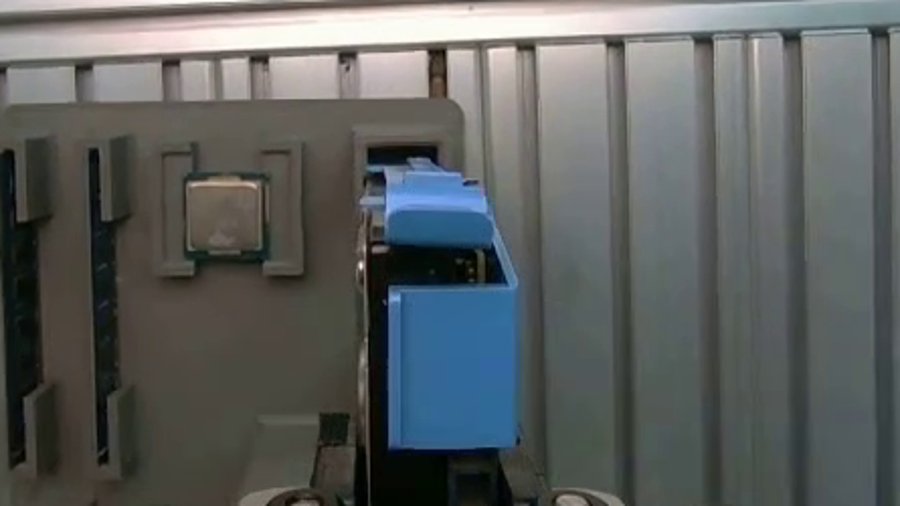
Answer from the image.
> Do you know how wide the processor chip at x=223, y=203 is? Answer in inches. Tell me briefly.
Roughly 1.3 inches.
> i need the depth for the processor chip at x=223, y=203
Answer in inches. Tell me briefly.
Somewhere near 13.4 inches.
